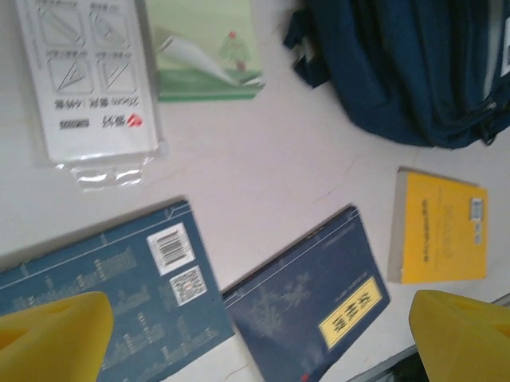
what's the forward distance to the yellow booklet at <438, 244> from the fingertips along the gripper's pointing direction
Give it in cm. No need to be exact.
28 centimetres.
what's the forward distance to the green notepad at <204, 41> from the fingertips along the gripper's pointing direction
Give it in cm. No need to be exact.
21 centimetres.
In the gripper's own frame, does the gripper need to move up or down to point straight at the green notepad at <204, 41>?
Up.
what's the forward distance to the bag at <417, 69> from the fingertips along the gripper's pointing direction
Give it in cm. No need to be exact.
24 centimetres.
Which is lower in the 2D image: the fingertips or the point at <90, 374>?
The point at <90, 374>.
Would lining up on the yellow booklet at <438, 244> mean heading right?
Yes.
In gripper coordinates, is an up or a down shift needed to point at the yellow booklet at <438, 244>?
Down.
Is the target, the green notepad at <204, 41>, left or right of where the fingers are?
Left.
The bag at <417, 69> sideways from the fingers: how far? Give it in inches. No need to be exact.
6 inches to the right.
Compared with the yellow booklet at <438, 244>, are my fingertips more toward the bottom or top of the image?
Bottom.
